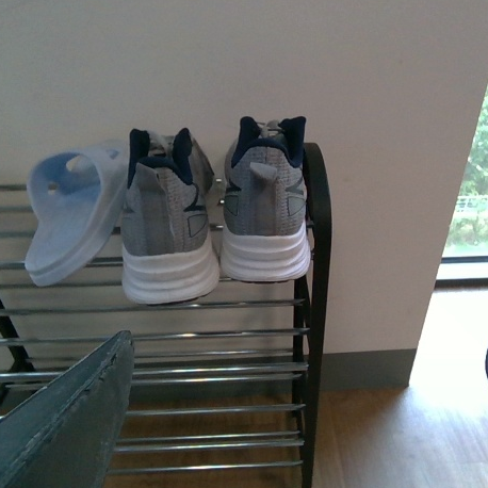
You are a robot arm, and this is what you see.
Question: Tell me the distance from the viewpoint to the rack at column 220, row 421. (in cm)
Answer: about 79.8 centimetres

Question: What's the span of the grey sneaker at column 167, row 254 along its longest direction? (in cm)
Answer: about 14.0 centimetres

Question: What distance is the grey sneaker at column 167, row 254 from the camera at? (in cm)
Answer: about 33.7 centimetres

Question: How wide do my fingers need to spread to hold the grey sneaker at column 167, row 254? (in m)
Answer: about 0.067 metres

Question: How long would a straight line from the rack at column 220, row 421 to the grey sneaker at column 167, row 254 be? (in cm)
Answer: about 56.1 centimetres

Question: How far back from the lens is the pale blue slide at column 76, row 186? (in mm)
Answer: about 406 millimetres

